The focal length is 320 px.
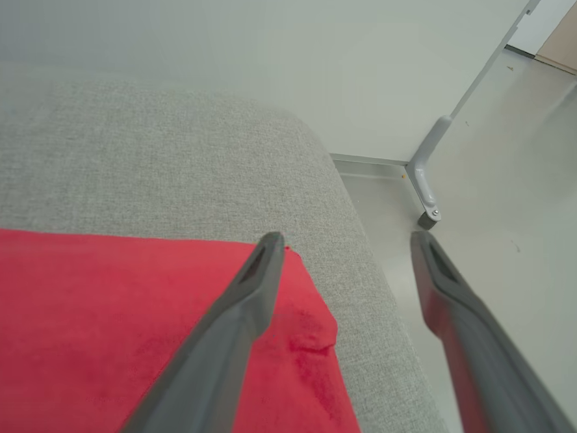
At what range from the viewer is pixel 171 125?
0.282 metres

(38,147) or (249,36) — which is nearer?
(38,147)

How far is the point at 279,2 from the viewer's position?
20.65 inches

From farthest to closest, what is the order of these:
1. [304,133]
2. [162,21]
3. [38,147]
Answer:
[162,21] > [304,133] > [38,147]

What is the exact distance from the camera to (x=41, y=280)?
16.1cm

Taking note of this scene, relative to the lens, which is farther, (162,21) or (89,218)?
(162,21)

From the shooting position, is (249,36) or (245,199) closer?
(245,199)

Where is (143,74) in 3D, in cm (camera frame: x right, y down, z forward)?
(-24.6, -24.4, 58.3)

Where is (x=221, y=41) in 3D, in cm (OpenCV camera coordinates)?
(-11.1, -29.7, 56.1)

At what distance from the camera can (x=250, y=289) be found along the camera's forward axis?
0.286 ft

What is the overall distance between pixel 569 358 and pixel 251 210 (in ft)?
3.036

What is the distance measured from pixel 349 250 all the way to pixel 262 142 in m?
0.135

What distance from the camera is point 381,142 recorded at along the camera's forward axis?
0.812 m

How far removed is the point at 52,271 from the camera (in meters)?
0.165

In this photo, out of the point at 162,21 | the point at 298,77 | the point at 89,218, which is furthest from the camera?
the point at 298,77

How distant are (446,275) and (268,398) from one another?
106 millimetres

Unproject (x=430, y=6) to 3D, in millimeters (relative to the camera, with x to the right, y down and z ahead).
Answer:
(264, -394, 559)

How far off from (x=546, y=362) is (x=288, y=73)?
2.854 feet

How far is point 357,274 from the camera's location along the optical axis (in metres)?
0.233

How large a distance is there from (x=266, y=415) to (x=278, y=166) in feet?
0.650

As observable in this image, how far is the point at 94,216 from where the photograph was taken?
0.674 feet

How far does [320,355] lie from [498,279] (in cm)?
81.5

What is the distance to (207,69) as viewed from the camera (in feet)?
1.951
